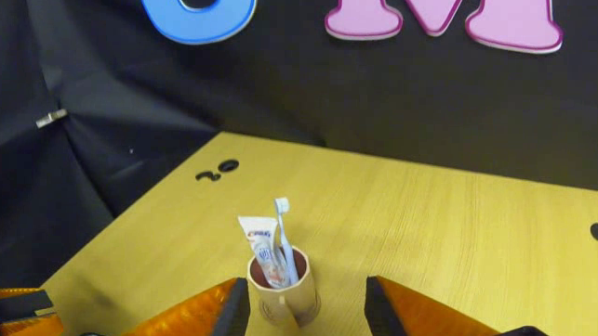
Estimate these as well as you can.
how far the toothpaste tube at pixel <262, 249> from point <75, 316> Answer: 51cm
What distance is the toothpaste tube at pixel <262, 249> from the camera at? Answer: 33cm
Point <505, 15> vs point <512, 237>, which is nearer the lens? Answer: Point <505, 15>
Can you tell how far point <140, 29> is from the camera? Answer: 54cm
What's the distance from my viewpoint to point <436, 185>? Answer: 53cm
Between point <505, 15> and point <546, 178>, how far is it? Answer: 38cm
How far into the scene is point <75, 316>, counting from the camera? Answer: 42cm
